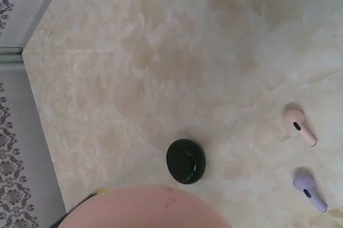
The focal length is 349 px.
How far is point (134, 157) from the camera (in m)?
0.467
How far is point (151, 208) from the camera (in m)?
0.079
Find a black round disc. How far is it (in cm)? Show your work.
Position in the image: (186, 161)
Endpoints: (186, 139), (186, 184)
Span in pixels = 184 - 139 = 45 px
True span ≈ 4.8 cm
Distance = focal length * true span / span in pixels = 349 * 4.8 / 45 = 37.2 cm
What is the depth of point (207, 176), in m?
0.370
